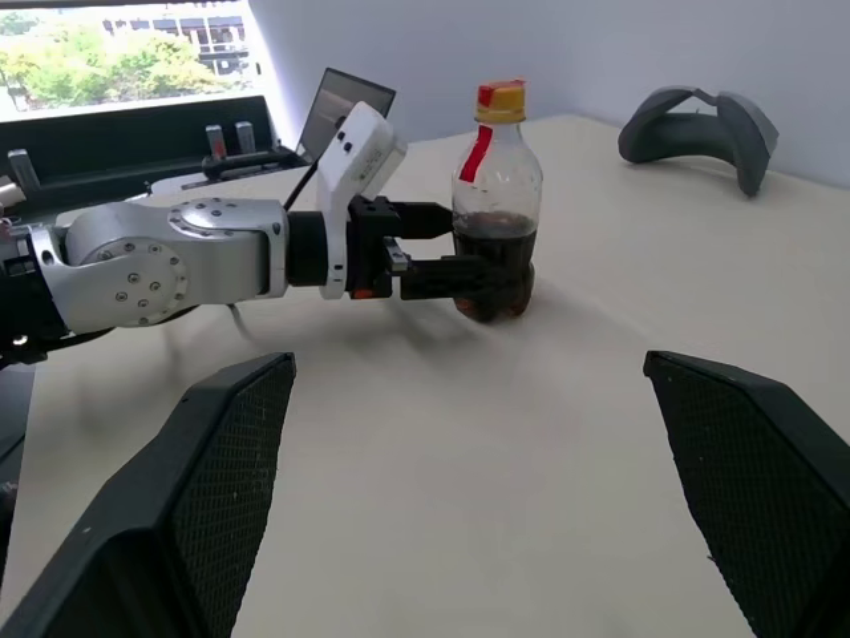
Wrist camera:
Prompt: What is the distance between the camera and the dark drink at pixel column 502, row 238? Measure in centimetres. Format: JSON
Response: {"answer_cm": 34.0}

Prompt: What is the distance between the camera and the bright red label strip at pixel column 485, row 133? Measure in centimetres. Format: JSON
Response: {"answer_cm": 32.2}

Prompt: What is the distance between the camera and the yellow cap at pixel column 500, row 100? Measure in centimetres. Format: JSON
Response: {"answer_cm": 30.5}

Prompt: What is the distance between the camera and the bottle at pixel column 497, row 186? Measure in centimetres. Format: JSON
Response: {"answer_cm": 32.7}

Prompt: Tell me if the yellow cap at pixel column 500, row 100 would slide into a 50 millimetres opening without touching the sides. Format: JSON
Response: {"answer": true}

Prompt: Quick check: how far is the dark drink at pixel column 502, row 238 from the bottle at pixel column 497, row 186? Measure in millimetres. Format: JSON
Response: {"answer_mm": 33}

